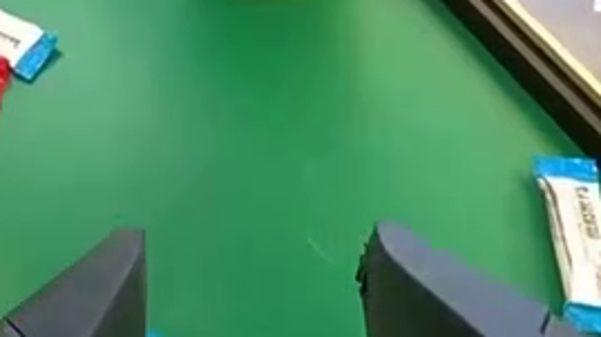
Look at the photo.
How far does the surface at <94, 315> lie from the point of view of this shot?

7.3 centimeters

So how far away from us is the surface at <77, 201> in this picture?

37.4 centimeters

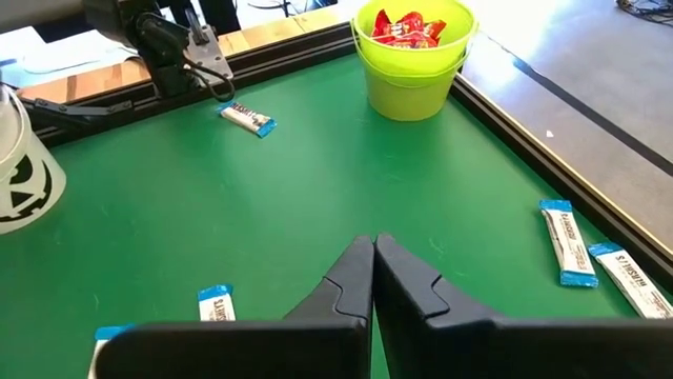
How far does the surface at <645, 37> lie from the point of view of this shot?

214.6 centimeters

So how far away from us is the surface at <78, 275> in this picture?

35.0 centimeters

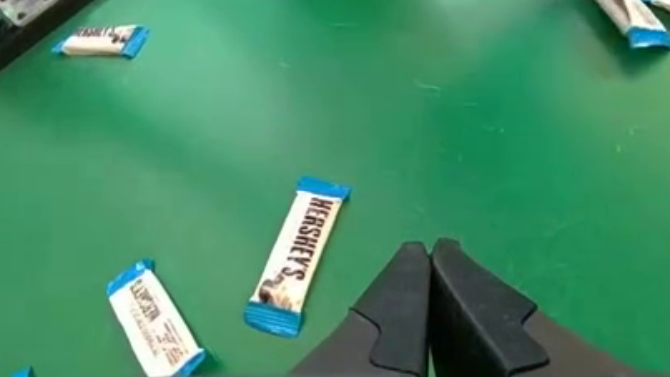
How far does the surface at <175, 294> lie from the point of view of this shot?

33.3 centimeters

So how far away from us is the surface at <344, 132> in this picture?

35.8 centimeters

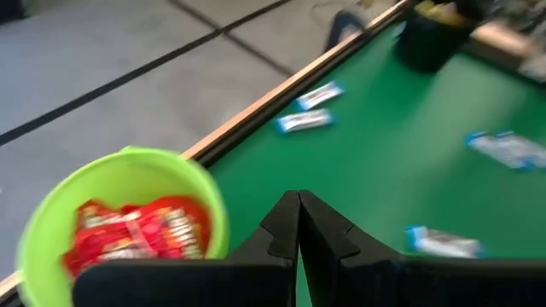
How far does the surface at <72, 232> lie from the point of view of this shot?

23.4 centimeters

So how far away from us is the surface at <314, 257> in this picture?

7.9 centimeters

